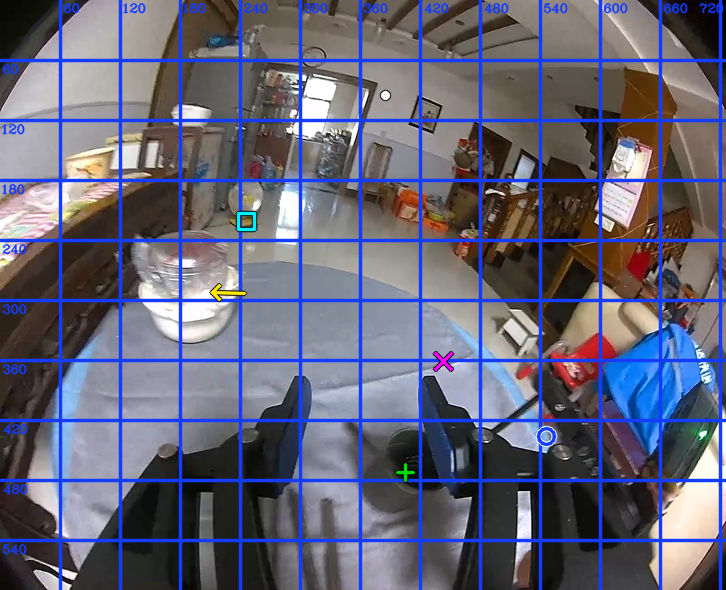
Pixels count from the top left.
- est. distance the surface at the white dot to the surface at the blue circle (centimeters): 472.2
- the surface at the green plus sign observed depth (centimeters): 25.1
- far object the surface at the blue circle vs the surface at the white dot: surface at the white dot
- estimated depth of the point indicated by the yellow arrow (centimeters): 38.0
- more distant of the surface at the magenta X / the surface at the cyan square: surface at the cyan square
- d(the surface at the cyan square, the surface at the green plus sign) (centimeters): 261.7
